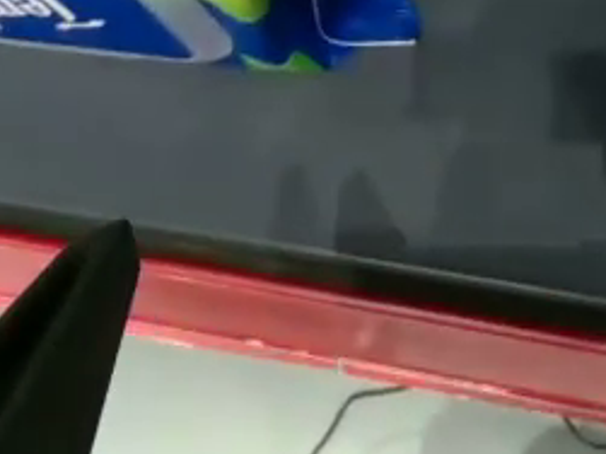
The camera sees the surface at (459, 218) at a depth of 8.5 inches.
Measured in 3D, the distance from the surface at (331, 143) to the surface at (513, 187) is 2.1 inches.
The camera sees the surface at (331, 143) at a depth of 9.1 inches.
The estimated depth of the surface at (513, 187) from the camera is 8.4 inches.
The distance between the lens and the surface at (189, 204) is 9.4 inches.
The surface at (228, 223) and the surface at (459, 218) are 2.6 inches apart.
